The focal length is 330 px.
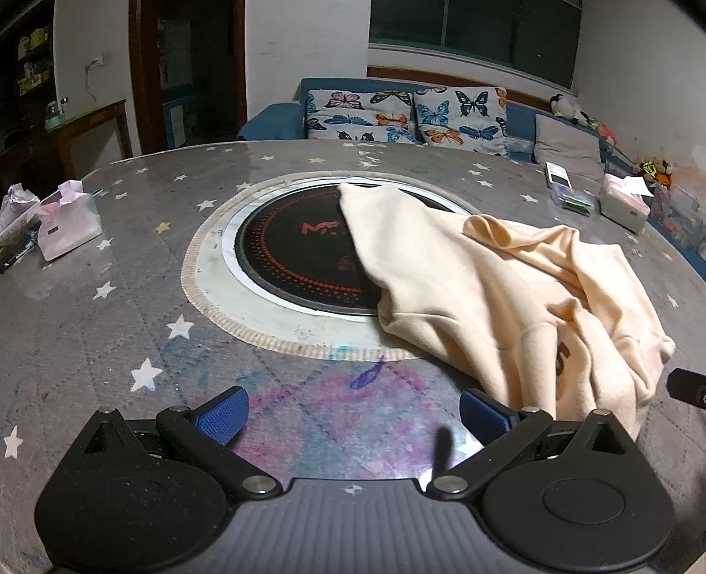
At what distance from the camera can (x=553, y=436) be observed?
8.2 centimetres

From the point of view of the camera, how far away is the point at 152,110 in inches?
70.45

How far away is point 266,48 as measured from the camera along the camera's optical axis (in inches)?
60.27

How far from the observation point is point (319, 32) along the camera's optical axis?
1.49 metres

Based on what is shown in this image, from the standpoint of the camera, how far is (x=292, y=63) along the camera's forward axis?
1.62m

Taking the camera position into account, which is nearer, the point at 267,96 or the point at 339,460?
the point at 339,460

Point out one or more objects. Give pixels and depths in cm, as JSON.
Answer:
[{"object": "round black inset hob", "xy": [305, 261], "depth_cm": 26.7}]

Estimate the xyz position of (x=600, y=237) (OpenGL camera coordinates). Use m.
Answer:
(0.339, 0.098, -0.352)

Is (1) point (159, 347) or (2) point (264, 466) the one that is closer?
(2) point (264, 466)

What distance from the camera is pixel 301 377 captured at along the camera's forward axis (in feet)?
0.59

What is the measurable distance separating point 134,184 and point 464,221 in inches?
18.89

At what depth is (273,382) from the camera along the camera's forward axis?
0.18 m

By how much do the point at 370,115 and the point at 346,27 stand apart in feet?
2.26

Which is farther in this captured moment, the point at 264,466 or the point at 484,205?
the point at 484,205

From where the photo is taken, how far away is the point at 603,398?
12.4cm

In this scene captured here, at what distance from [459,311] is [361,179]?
10.99 inches

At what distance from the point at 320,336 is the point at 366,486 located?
0.15 meters

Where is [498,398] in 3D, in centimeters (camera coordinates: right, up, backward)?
(7.5, -4.7, -15.6)
